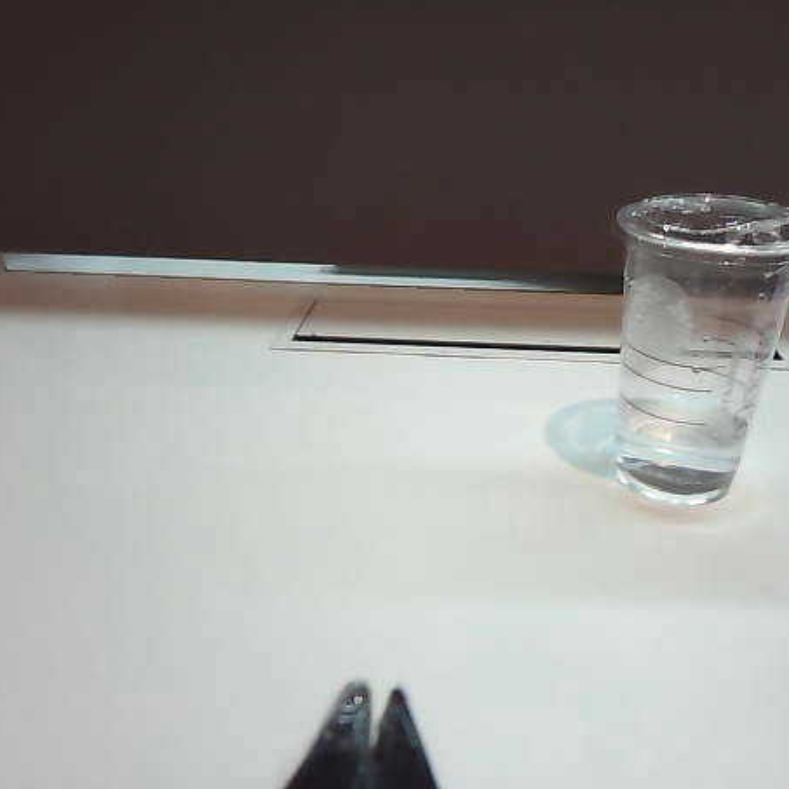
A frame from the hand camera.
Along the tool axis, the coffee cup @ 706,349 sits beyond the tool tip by 0.281m.
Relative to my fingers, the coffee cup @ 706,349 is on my right.
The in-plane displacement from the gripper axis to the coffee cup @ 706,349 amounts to 0.128m right and 0.082m down.
